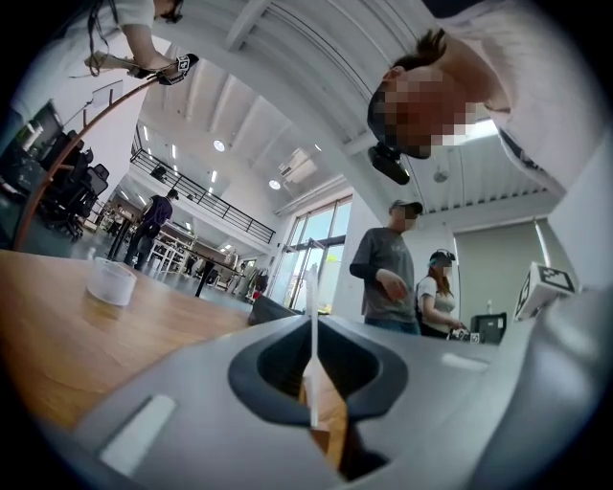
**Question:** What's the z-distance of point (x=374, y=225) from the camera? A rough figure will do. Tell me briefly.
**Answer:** Looks like 3.2 meters.

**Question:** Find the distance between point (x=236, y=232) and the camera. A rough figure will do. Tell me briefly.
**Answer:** Estimated at 5.6 meters.

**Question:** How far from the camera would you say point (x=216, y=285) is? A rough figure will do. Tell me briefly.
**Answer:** I'd say 5.7 meters.

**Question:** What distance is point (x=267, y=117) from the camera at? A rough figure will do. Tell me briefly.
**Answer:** Point (x=267, y=117) sits about 3.6 meters away.

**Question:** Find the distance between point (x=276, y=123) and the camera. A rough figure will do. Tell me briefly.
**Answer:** Looks like 3.8 meters.

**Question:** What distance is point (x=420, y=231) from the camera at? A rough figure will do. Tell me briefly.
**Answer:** I'd say 2.4 meters.

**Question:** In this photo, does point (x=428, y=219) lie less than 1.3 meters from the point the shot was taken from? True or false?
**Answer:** False

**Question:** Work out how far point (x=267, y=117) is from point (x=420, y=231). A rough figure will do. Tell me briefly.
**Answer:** ~5.3 meters

